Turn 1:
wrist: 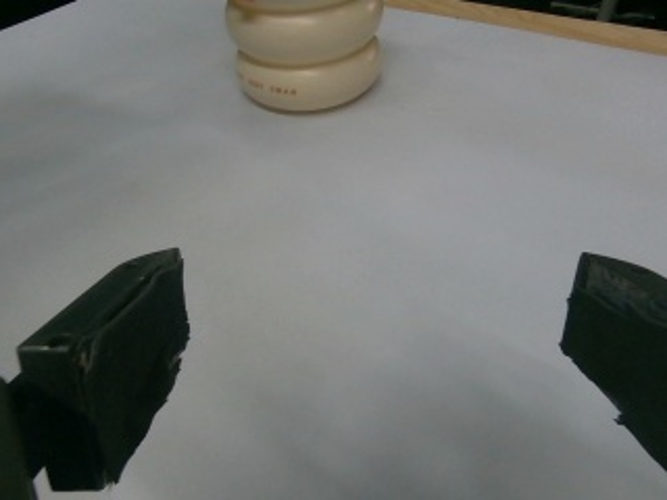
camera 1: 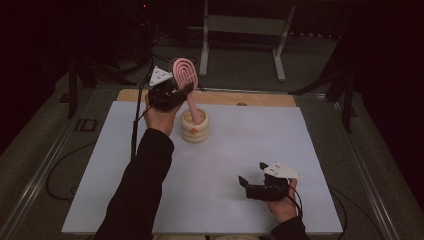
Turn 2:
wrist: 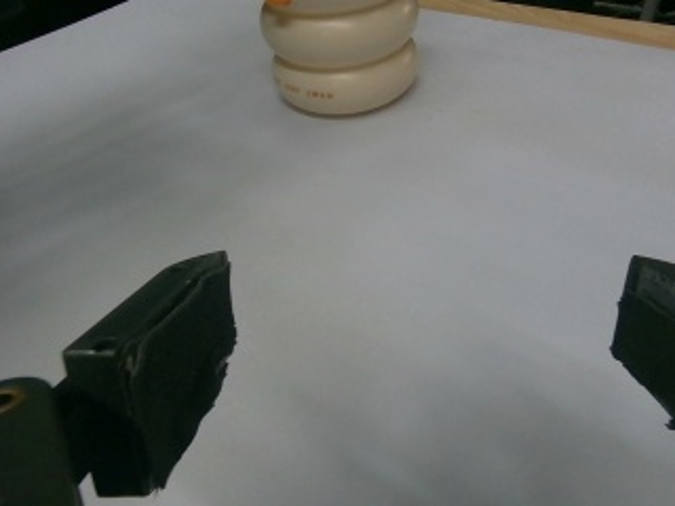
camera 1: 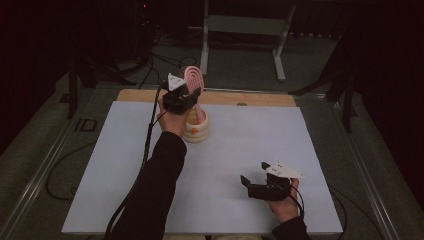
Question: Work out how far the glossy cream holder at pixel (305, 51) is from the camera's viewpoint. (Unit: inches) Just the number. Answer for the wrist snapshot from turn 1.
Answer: 10.5

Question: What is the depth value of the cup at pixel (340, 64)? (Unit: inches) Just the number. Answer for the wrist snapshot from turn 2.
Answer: 10.9

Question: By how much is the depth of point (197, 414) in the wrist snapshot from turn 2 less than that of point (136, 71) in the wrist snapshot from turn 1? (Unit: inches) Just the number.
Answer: 11.1

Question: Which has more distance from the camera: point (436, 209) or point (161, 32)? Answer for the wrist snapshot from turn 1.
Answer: point (161, 32)

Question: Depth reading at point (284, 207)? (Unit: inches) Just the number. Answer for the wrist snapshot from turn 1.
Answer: 9.5

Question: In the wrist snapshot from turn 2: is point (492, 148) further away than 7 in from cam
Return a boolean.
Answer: true

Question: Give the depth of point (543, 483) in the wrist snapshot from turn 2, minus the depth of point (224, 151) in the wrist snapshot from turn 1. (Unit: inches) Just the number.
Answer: -5.5

